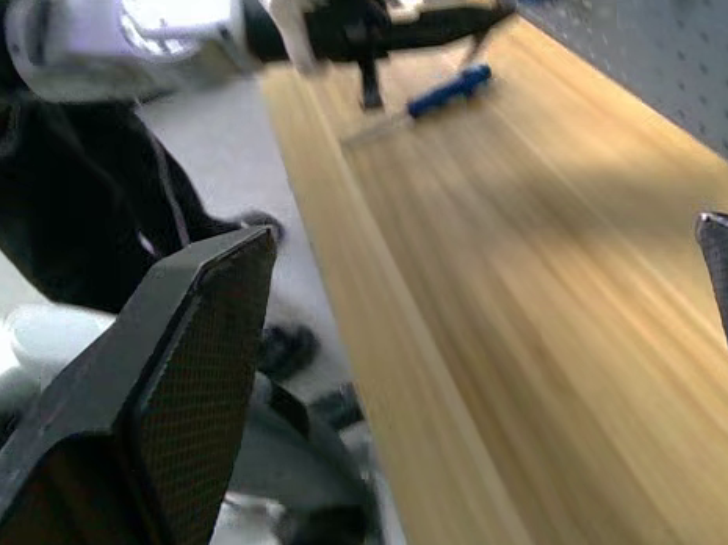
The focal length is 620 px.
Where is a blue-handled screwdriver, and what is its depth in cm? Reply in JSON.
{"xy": [475, 77], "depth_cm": 57.7}
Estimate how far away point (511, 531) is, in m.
0.278
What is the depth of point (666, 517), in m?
0.266
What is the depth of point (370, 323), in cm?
39.4
